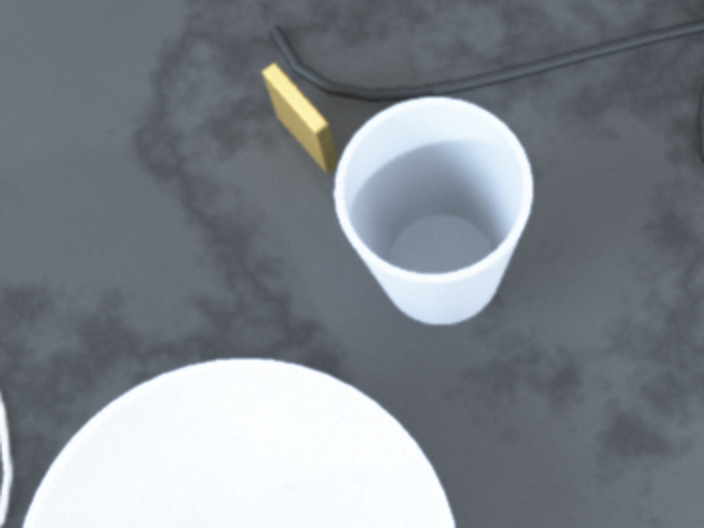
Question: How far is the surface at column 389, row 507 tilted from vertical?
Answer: 33 deg

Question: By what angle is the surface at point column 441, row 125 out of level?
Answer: 83 deg

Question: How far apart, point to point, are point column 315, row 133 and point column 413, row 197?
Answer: 0.052 m

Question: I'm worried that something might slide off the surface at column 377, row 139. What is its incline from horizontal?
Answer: 82 deg

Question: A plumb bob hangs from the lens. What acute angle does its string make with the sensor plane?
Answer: 71 deg

